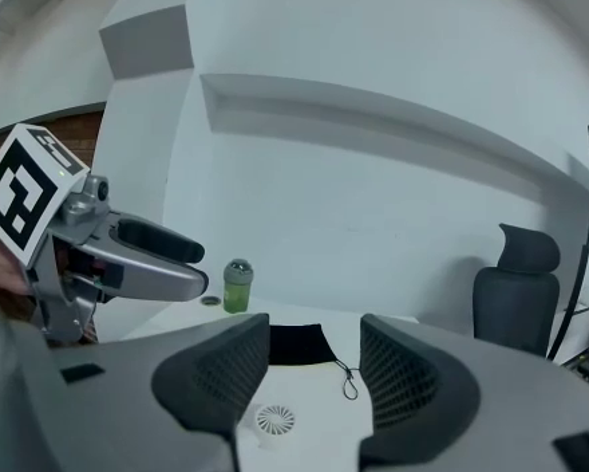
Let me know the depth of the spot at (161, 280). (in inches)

about 5.2 in

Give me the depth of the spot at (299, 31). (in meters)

about 0.464 m

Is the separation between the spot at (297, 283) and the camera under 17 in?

no

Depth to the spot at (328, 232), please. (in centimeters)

about 71.4 cm

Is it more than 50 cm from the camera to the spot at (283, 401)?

no

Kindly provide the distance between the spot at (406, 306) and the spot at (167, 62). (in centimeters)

about 124.6 cm

